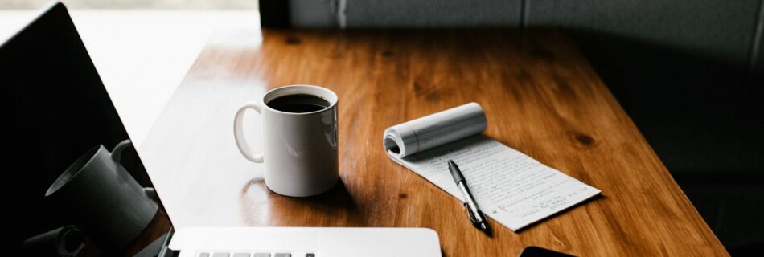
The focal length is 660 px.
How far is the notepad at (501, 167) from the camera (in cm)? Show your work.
Opposite edges: (383, 134), (601, 191)
True size across the line of sight ~ 29.6 cm
Apparent size = sqrt((601 - 383)**2 + (191 - 134)**2) = 225 px
Distance from the camera = focal length * true size / apparent size = 660 * 29.6 / 225 = 86.8 cm
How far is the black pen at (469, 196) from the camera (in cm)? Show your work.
Opposite edges: (447, 160), (485, 232)
True size across the line of sight ~ 9.5 cm
Apparent size = sqrt((485 - 447)**2 + (232 - 160)**2) = 81 px
Distance from the camera = focal length * true size / apparent size = 660 * 9.5 / 81 = 77.4 cm
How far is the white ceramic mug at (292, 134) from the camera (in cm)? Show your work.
Opposite edges: (287, 85), (287, 196)
True size across the line of sight ~ 12.9 cm
Apparent size = 196 - 85 = 111 px
Distance from the camera = focal length * true size / apparent size = 660 * 12.9 / 111 = 76.7 cm
